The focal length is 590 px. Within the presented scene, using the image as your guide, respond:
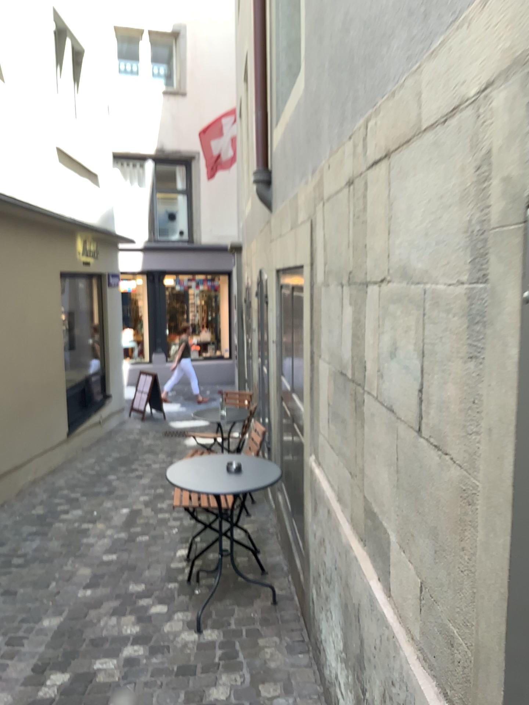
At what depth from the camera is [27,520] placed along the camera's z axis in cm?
467

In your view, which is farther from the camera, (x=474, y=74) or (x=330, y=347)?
(x=330, y=347)

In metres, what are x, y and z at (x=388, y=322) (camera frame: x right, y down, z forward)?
(0.29, -0.07, 1.42)

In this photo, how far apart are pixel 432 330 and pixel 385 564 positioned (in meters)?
0.67

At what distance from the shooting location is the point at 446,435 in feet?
3.46

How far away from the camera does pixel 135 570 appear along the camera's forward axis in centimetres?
365

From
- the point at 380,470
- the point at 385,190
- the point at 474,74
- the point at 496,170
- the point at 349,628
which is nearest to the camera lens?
the point at 496,170

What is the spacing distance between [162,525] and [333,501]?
2699 millimetres

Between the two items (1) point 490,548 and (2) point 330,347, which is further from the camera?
(2) point 330,347

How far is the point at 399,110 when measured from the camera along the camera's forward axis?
128 centimetres

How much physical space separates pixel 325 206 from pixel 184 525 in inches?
120

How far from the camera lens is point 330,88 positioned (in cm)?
204

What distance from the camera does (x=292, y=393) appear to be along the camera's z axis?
372 centimetres

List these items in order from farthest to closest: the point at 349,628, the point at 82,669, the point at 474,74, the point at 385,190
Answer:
the point at 82,669 > the point at 349,628 > the point at 385,190 > the point at 474,74

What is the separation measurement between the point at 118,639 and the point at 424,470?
7.41 feet

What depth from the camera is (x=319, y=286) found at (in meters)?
2.33

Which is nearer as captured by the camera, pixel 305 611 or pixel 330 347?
pixel 330 347

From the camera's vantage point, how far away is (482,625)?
0.91m

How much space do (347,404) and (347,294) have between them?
13.9 inches

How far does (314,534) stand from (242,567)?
1.24m

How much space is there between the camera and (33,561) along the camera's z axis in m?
3.83

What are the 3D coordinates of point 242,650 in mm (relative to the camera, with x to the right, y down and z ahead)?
(-104, 1351, 2660)

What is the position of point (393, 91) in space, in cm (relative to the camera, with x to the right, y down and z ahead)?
(29, -58, 131)
